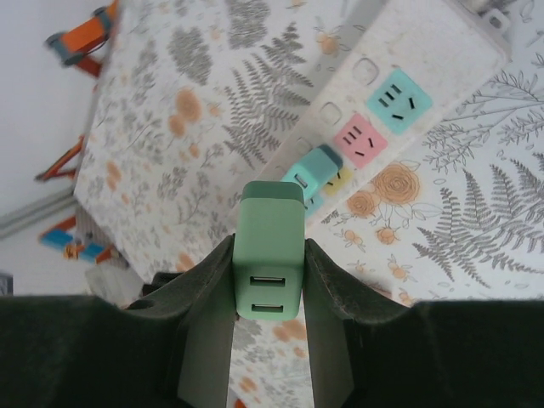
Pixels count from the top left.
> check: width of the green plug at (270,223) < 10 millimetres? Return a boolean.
False
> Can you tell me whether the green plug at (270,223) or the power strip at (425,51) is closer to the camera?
The green plug.
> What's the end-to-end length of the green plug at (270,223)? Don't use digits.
Fifty-seven millimetres.
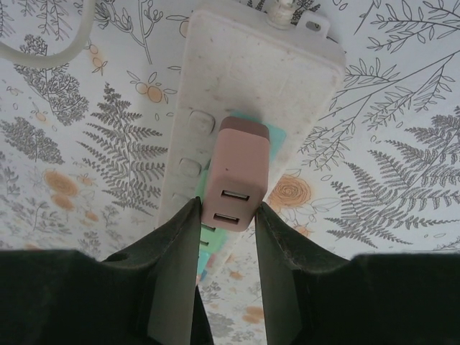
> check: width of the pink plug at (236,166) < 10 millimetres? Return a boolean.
False
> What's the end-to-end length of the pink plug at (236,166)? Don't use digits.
Fifty-nine millimetres.
